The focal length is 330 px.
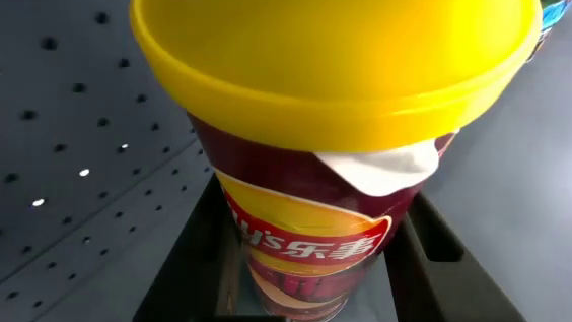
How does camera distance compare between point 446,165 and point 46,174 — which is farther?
point 446,165

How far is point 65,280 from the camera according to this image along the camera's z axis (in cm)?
23.3

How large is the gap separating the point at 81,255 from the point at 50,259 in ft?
0.066

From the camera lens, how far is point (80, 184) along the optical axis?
0.695 ft

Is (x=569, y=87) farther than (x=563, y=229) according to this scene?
Yes

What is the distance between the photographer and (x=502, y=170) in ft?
0.948

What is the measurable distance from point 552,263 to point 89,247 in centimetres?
33.7

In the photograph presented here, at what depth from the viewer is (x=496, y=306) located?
0.066 m

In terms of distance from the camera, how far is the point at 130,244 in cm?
26.2

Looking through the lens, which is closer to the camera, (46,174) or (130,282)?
(46,174)

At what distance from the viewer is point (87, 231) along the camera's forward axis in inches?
9.04

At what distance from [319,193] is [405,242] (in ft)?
0.125

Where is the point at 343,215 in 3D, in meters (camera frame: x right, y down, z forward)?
(0.012, 0.011, 0.066)

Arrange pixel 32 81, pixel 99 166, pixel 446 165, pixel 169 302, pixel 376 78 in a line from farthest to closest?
pixel 446 165 → pixel 99 166 → pixel 32 81 → pixel 169 302 → pixel 376 78

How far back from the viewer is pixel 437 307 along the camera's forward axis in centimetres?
6.7

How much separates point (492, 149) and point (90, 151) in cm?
32.8

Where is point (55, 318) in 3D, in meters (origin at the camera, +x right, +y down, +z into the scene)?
(-0.166, 0.113, 0.228)

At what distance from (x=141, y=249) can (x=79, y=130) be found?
0.359ft

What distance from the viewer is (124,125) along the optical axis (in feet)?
0.706

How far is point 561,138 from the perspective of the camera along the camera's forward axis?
30.8cm

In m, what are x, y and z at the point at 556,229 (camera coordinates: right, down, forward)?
(0.208, 0.052, 0.252)

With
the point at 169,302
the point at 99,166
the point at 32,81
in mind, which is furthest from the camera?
the point at 99,166

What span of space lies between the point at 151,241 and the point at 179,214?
0.030m
